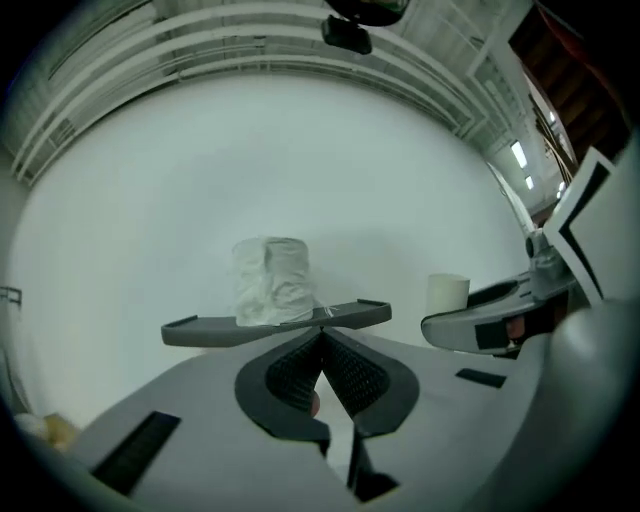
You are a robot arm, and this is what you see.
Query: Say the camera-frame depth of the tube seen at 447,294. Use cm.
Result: approximately 10.8 centimeters
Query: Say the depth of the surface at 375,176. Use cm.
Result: approximately 37.8 centimeters
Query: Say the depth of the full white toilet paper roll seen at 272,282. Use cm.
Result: approximately 14.5 centimeters
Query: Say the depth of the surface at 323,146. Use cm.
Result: approximately 37.4 centimeters
